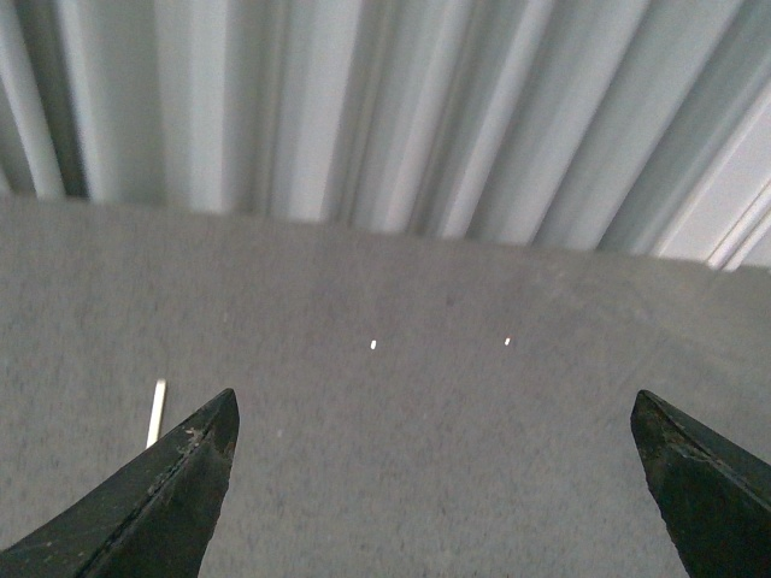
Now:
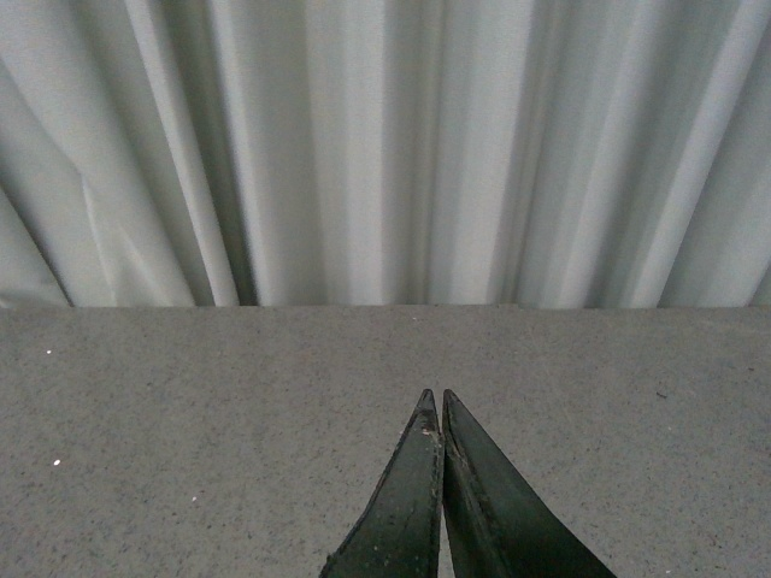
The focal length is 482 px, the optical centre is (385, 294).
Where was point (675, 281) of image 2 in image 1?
[481, 219]
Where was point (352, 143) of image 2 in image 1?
[196, 44]
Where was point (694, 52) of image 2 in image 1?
[504, 20]
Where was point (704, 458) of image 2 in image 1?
[469, 346]
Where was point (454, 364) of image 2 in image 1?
[283, 267]
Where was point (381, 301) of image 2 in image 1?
[221, 207]
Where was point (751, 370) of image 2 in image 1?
[519, 289]
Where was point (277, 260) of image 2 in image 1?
[111, 155]
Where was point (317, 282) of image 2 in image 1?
[156, 185]
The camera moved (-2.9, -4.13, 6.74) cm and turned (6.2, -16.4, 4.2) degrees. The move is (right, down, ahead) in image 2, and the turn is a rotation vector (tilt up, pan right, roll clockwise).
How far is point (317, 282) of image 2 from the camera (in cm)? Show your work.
In image 1: (156, 185)
Lens distortion: small
Corrected for the turn = (156, 185) rotated by (-6.2, 16.4, -4.2) degrees = (306, 256)
Shift in y = 256 - 282 = -26 px
Pixels from centre = 256 - 294 = -38 px
Depth = (focal length × move down - pixels from centre × move ahead) / shift = (482 × (-4.13) - (-38) × 6.74) / (-26) = (-1990.66 - (-256.12)) / (-26) = -1734.54 / (-26) = 66.7 cm
